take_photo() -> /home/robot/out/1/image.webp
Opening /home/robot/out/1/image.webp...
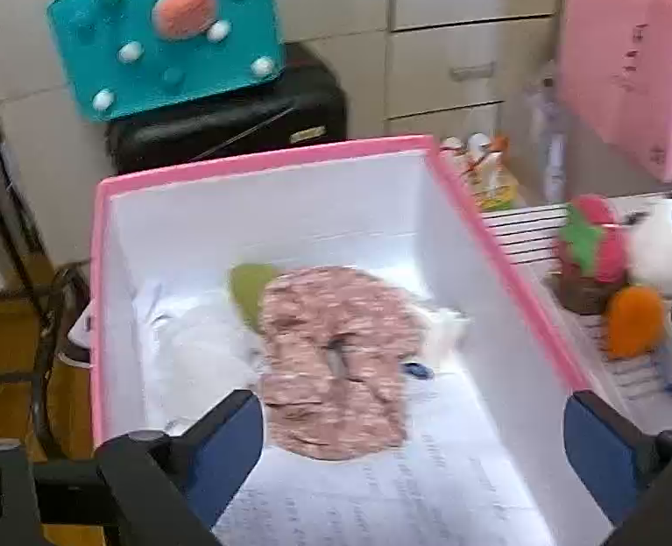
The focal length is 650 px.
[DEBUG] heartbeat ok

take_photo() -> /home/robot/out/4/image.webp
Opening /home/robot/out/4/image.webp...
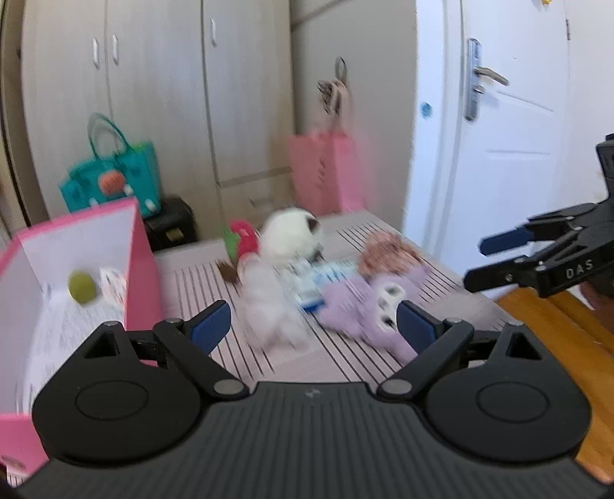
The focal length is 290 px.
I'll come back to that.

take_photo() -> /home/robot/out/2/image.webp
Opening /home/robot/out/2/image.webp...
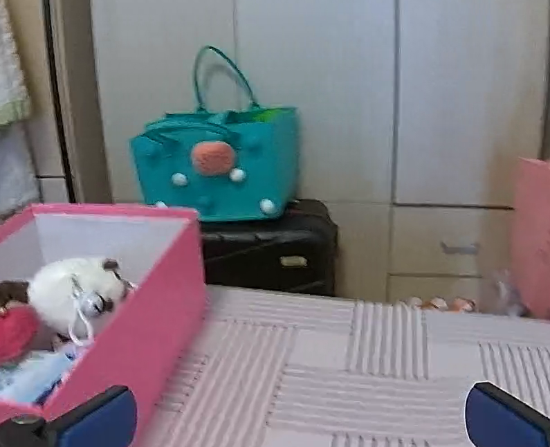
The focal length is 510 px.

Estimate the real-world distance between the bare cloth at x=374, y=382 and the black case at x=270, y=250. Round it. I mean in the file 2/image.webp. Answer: about 63 cm
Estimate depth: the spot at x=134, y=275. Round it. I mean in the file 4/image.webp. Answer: about 20 cm
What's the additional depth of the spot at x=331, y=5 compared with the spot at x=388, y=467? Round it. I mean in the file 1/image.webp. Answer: about 69 cm
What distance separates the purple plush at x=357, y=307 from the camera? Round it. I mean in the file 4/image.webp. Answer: about 27 cm
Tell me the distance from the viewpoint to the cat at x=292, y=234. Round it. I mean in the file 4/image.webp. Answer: about 34 cm
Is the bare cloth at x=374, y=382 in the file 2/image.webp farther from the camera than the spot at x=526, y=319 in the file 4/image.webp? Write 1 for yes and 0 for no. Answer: 0
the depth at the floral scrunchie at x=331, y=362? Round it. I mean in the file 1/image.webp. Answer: about 37 cm
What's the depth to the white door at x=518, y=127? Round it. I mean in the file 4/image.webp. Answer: about 70 cm
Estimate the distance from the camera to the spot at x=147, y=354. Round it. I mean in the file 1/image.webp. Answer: about 41 cm
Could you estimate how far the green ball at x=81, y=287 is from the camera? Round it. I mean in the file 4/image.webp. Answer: about 28 cm
